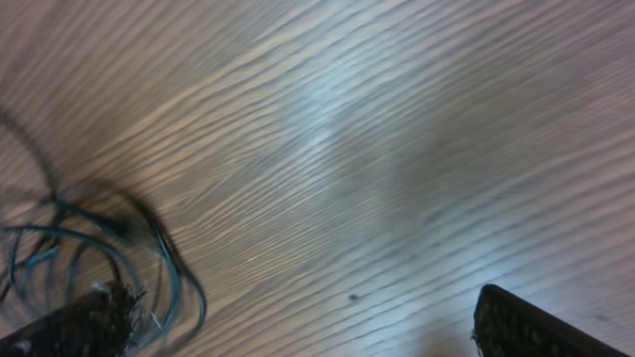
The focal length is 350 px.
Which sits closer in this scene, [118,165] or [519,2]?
[519,2]

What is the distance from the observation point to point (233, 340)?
1.006 ft

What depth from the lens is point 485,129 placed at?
225 millimetres

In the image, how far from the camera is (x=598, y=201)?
22.2cm

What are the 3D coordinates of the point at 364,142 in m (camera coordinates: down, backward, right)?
(-0.025, -0.242, 0.033)

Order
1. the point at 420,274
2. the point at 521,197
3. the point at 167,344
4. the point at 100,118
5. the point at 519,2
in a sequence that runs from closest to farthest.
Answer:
the point at 519,2 → the point at 521,197 → the point at 420,274 → the point at 100,118 → the point at 167,344

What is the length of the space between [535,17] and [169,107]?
25.4 cm

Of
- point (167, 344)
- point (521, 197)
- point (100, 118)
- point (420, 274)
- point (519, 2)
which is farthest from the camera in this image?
point (167, 344)

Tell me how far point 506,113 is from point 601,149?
6.0 cm

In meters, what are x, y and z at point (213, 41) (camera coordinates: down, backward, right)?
(-0.099, -0.246, -0.075)

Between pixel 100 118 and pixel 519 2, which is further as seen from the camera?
pixel 100 118

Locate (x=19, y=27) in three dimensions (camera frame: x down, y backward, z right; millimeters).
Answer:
(-125, -274, -245)

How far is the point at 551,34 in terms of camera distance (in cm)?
20.5

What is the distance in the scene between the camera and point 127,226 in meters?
0.300

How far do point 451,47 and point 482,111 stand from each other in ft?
0.148

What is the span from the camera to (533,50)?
0.209 m

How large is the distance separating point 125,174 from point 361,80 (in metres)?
0.210

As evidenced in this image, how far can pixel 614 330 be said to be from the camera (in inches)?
9.41

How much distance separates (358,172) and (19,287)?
368 mm

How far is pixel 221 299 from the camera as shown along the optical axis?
0.299m

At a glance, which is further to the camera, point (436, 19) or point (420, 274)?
point (420, 274)

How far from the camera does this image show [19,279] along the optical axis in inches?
13.51

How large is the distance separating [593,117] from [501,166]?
0.191 ft
